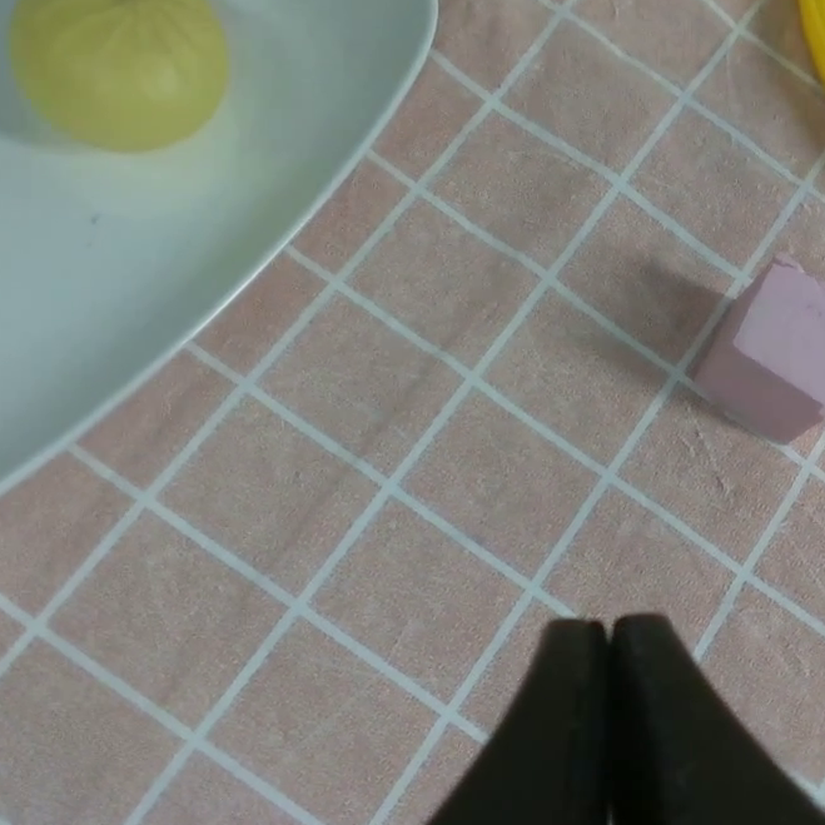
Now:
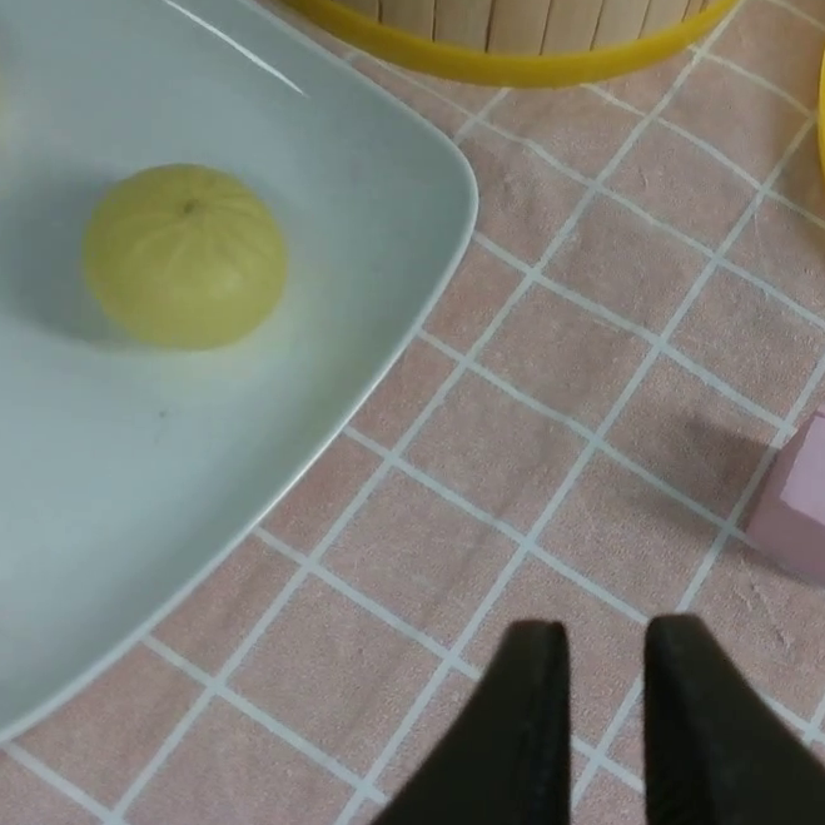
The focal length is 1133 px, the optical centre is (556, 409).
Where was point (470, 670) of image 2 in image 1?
[410, 501]
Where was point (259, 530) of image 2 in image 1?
[194, 347]
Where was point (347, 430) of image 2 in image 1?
[288, 250]
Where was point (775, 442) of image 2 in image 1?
[730, 292]
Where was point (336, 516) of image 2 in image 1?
[275, 338]
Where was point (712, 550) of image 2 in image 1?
[660, 395]
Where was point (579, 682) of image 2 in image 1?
[517, 517]
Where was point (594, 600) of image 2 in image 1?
[537, 438]
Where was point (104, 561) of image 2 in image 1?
[30, 367]
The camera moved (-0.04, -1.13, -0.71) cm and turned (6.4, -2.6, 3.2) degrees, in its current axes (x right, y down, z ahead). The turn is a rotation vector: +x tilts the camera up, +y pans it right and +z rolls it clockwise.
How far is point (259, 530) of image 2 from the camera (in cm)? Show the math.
In image 1: (194, 347)
Lens distortion: small
Without the rotation = (194, 347) rotated by (-6.4, 2.6, -3.2) degrees = (250, 492)
Parallax in y = 492 - 530 = -38 px
Pixels from centre = 492 - 409 = 83 px
Depth = (focal length * move down - pixels from centre * move ahead) / parallax = (1133 * (-1.13) - 83 * (-0.71)) / (-38) = (-1280.29 - (-58.93)) / (-38) = -1221.36 / (-38) = 32.1 cm
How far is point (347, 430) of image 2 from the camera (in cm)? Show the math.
In image 1: (288, 250)
Lens distortion: small
Without the rotation = (288, 250) rotated by (-6.4, 2.6, -3.2) degrees = (339, 392)
Parallax in y = 392 - 430 = -38 px
Pixels from centre = 392 - 409 = -17 px
Depth = (focal length * move down - pixels from centre * move ahead) / parallax = (1133 * (-1.13) - (-17) * (-0.71)) / (-38) = (-1280.29 - 12.07) / (-38) = -1292.36 / (-38) = 34.0 cm
